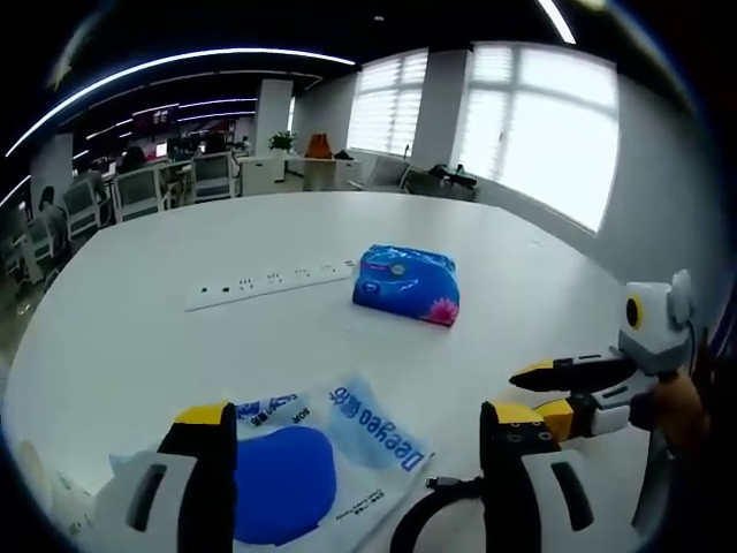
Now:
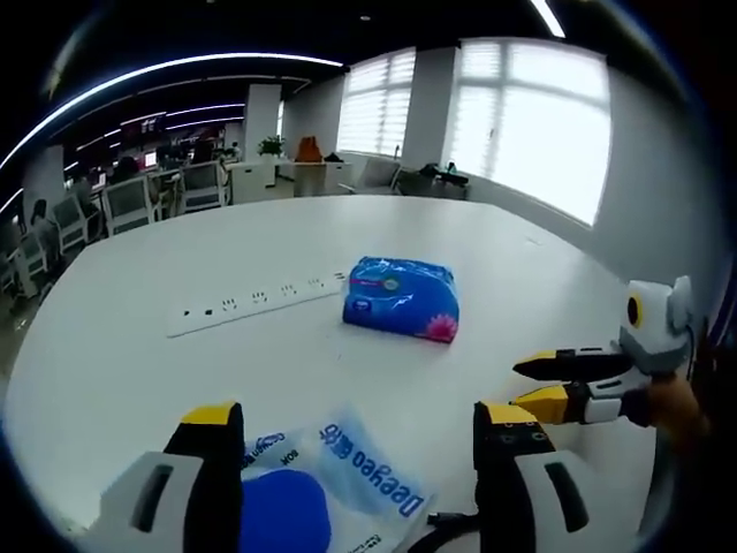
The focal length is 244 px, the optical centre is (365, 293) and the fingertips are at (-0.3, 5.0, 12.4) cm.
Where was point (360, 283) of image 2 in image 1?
[369, 267]
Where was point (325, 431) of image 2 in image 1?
[334, 393]
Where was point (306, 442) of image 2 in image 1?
[316, 404]
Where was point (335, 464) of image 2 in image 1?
[343, 422]
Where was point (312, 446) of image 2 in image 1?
[322, 406]
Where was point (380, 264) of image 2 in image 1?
[389, 251]
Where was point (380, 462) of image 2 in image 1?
[385, 419]
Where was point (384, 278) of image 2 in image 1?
[392, 263]
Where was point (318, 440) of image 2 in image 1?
[328, 401]
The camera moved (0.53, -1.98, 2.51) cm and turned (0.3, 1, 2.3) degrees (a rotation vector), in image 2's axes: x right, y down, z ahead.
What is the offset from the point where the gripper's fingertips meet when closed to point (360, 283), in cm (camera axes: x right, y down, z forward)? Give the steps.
Match in image 1: (369, 267)
Lens distortion: small
Without the rotation = (369, 267) rotated by (-0.3, -1, -2.3) degrees = (364, 268)
Parallax in y = 268 - 283 = -15 px
Pixels from centre = 268 - 293 = -25 px
Depth = (focal length * move down - pixels from centre * move ahead) / parallax = (244 * (-1.98) - (-25) * 2.51) / (-15) = (-483.12 - (-62.75)) / (-15) = -420.37 / (-15) = 28.0 cm
Right of the camera = (x - centre x) * depth / focal length = (360 - 365) * 28.0 / 244 = -0.6 cm
Down from the camera = (y - centre y) * depth / focal length = (283 - 293) * 28.0 / 244 = -1.1 cm
From the fingertips = (right, down, depth) - fingertips = (-0.6, -1.1, 28.0) - (-0.3, 5.0, 12.4) = (-0.3, -6.1, 15.6) cm
Between the fingers? no
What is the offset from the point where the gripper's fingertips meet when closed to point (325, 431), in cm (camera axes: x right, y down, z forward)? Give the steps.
Match in image 1: (334, 393)
Lens distortion: too large to triangulate
Depth by eye ~ 16.0 cm
Right of the camera ~ -3.0 cm
Down from the camera ~ 10.3 cm
From the fingertips = (right, down, depth) - fingertips = (-3.0, 10.3, 16.0) - (-0.3, 5.0, 12.4) = (-2.7, 5.3, 3.6) cm
Between the fingers? no
